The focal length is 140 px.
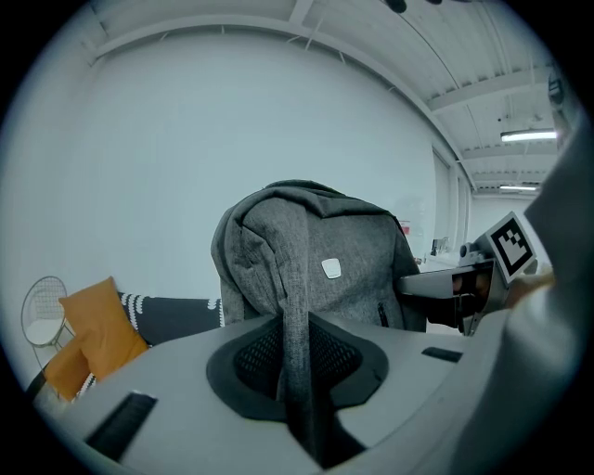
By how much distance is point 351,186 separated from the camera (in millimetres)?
912

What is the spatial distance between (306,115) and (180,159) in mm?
809

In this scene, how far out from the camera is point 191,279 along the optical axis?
0.66 m

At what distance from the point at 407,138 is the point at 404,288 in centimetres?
185.3

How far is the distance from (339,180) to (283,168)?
380mm

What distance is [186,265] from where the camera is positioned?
0.64 m

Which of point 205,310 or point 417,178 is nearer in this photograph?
point 205,310

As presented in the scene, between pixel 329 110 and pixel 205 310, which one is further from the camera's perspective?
pixel 329 110

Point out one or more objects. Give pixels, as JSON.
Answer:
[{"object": "small white badge", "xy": [332, 270]}]

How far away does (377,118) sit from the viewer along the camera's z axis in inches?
36.77

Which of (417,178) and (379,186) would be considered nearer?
(379,186)

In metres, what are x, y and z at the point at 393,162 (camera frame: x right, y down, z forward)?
(0.894, -0.702, 1.046)

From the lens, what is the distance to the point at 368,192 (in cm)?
96.6

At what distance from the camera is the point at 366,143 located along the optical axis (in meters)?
0.92

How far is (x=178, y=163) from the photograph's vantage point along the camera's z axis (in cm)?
55.5

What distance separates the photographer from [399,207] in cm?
91.4

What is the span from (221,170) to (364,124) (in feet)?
3.74

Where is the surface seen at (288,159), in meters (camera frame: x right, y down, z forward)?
(-0.051, -0.468, 0.756)
